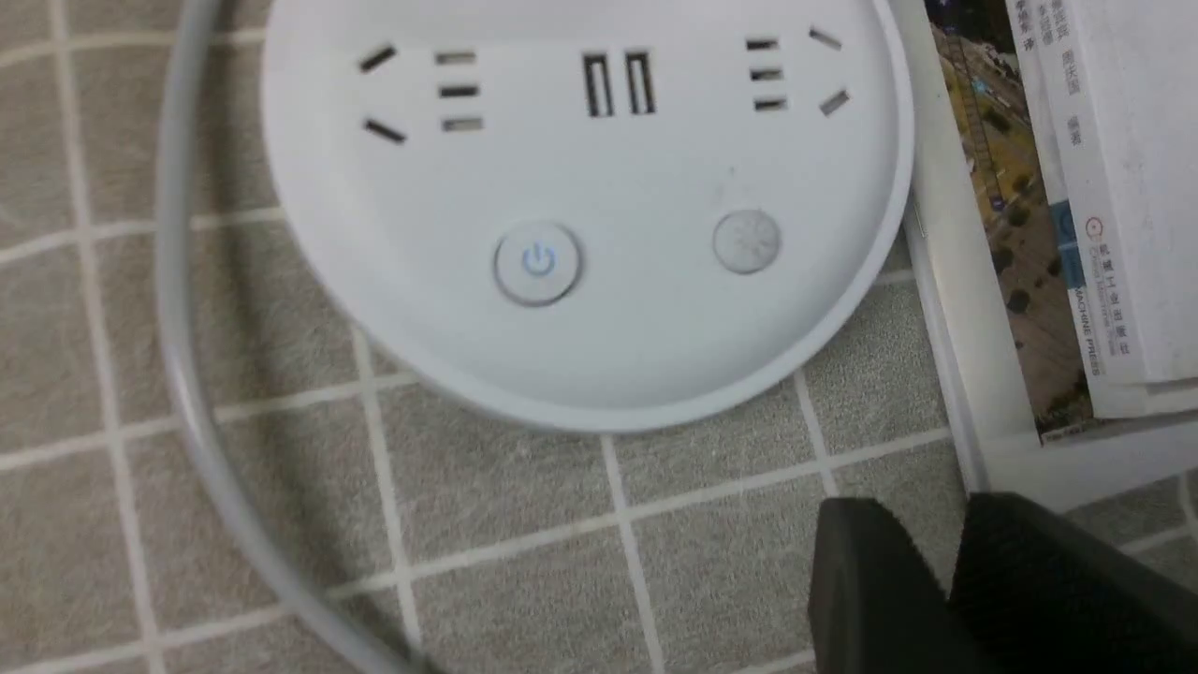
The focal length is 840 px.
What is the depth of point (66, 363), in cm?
16.7
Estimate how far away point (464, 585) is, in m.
0.178
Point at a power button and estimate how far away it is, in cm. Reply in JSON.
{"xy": [537, 263], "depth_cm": 15.9}
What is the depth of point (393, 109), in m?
0.160
